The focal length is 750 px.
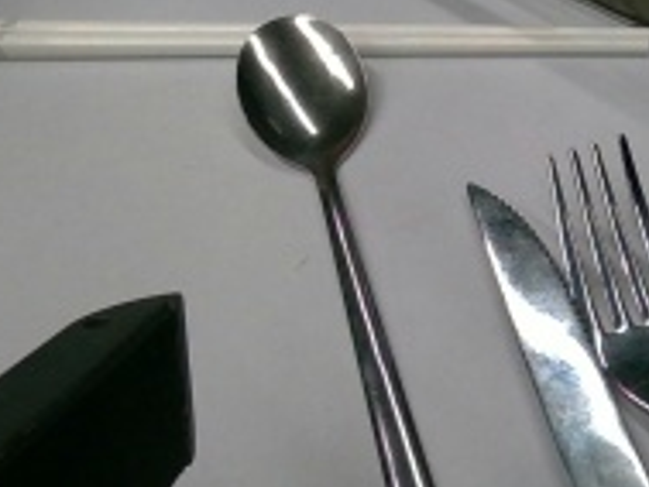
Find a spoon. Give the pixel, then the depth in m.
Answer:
(303, 94), 0.212 m

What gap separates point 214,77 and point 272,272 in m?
0.089

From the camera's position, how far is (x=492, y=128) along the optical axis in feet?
0.661

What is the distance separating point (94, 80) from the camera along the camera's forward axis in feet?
0.854

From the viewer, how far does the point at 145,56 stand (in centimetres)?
26.4

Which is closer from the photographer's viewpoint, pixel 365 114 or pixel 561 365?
pixel 561 365

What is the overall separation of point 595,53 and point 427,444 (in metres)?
0.133

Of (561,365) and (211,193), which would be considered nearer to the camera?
(561,365)

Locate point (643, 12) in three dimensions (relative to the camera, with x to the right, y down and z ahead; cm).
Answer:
(9.4, -6.9, 21.1)

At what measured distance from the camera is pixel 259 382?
165mm

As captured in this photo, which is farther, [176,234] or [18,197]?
[18,197]

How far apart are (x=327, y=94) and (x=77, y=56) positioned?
0.106 m

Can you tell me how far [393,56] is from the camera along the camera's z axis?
0.765 feet

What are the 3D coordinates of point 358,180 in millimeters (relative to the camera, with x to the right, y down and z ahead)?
(10, -17, 200)

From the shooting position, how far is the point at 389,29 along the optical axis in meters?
0.240

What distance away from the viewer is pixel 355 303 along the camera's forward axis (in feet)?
0.559

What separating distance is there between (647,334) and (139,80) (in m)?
0.180

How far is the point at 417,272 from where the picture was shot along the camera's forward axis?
0.572 feet
